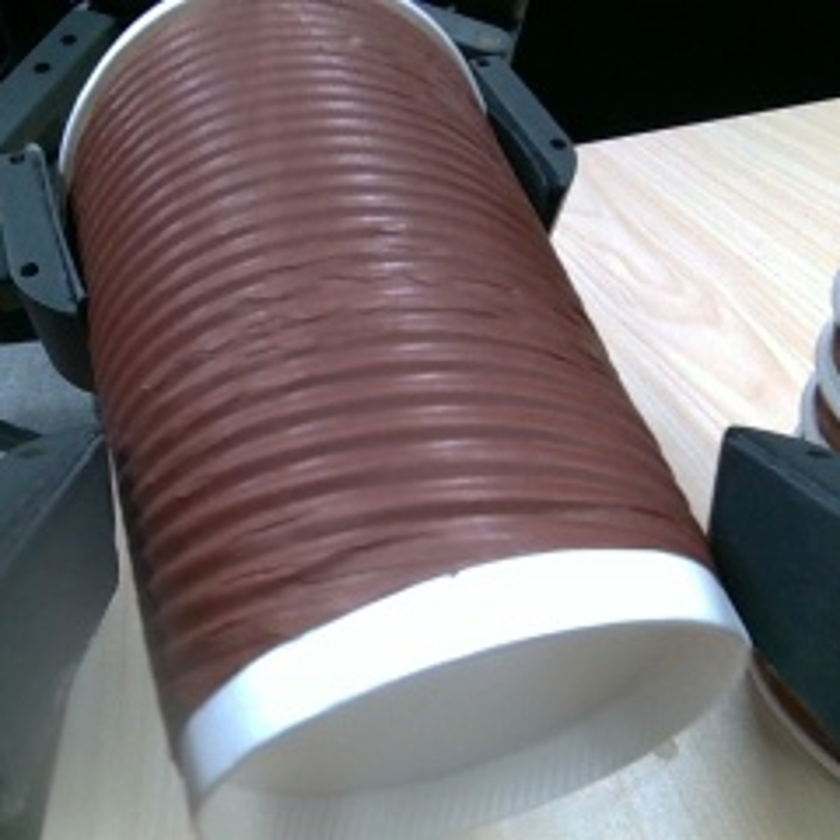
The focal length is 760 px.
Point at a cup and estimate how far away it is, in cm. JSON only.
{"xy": [355, 400], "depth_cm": 8.1}
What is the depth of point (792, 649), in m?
0.08
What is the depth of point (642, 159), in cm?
46.9
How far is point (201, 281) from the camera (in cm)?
9.4
